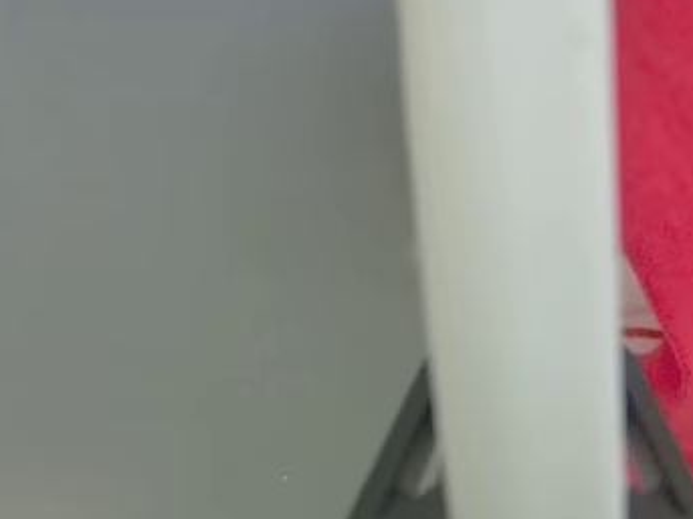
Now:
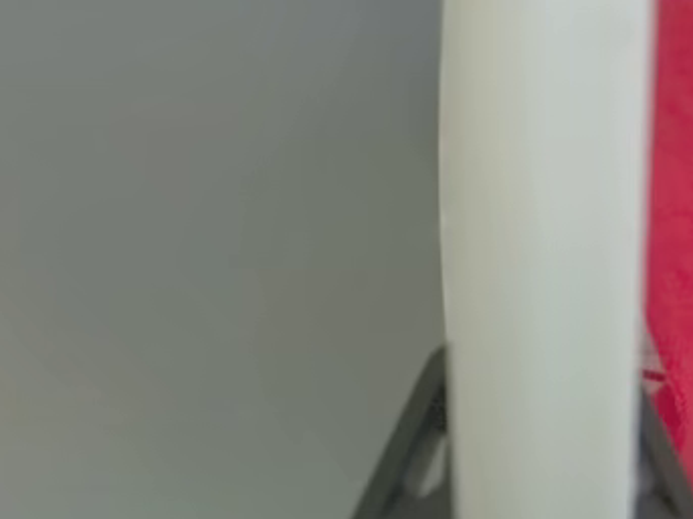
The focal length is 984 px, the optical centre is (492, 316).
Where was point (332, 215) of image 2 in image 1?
[290, 442]
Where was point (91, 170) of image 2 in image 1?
[42, 446]
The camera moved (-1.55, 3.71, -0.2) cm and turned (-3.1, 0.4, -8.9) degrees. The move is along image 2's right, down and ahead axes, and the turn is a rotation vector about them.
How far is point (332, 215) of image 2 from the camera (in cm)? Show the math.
Same point in image 1: (290, 442)
Lens distortion: small
With the camera's turn undone = (290, 442) rotated by (3.1, -0.4, 8.9) degrees = (271, 355)
Disparity in y = 355 - 215 = 140 px
Pixels from centre = 355 - 316 = 39 px
Depth = (focal length * move down - pixels from centre * move ahead) / disparity = (984 * 3.71 - 39 * (-0.2)) / 140 = (3650.64 - (-7.8)) / 140 = 3658.44 / 140 = 26.1 cm
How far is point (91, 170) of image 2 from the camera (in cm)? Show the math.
Same point in image 1: (42, 446)
Lens distortion: small
With the camera's turn undone = (42, 446) rotated by (3.1, -0.4, 8.9) degrees = (25, 321)
Disparity in y = 321 - 170 = 151 px
Pixels from centre = 321 - 316 = 5 px
Depth = (focal length * move down - pixels from centre * move ahead) / disparity = (984 * 3.71 - 5 * (-0.2)) / 151 = (3650.64 - (-1)) / 151 = 3651.64 / 151 = 24.2 cm
